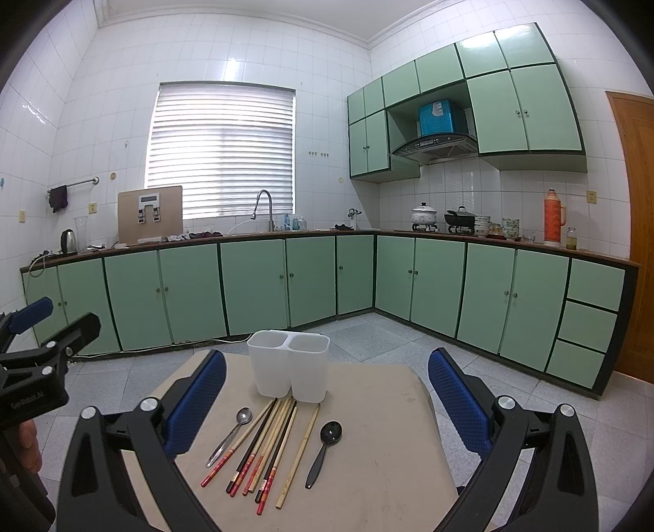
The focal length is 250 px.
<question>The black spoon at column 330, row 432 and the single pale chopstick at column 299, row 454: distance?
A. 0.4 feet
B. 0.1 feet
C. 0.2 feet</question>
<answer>C</answer>
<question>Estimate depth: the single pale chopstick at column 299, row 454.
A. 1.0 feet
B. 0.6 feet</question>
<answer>A</answer>
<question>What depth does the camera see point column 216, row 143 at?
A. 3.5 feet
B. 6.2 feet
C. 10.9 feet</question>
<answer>B</answer>
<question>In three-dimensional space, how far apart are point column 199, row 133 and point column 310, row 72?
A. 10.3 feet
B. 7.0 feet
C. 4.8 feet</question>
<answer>C</answer>
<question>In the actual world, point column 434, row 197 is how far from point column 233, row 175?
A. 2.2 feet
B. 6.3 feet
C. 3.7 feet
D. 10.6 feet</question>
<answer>B</answer>
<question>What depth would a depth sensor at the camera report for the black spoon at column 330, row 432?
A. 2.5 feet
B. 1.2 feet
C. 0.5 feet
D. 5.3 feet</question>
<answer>B</answer>
